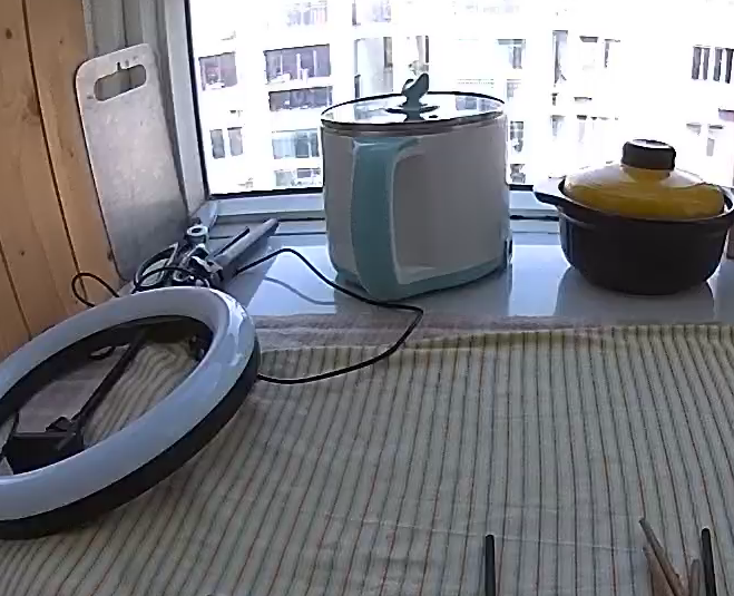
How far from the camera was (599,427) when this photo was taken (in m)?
0.398

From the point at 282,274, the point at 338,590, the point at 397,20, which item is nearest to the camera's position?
the point at 338,590

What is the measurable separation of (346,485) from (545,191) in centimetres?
33.5

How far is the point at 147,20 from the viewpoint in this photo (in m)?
0.713

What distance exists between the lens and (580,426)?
400 millimetres

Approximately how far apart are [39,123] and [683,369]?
581mm

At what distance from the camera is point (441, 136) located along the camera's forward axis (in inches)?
21.05

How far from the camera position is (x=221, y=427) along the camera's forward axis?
15.62 inches

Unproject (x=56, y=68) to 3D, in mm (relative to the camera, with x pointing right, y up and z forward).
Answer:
(-303, 223, 582)

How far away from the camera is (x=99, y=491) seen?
345 mm

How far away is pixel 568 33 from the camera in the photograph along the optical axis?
2.248 ft

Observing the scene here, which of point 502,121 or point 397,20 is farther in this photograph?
point 397,20

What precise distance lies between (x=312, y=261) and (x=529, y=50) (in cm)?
32.2

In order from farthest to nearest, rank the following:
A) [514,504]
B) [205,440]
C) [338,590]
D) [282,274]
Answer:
[282,274], [205,440], [514,504], [338,590]

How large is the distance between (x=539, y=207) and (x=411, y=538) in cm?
48.4

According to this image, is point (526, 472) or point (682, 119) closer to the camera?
point (526, 472)

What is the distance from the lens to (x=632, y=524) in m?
0.321

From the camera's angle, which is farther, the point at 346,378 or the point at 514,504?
the point at 346,378

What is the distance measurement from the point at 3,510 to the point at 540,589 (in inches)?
11.77

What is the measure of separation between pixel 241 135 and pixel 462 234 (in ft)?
1.211

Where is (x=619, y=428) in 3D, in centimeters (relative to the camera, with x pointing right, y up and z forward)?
(15.3, -7.8, 39.3)

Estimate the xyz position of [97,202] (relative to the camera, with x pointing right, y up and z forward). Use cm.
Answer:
(-27.8, 10.4, 66.2)

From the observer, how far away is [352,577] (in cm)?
31.3
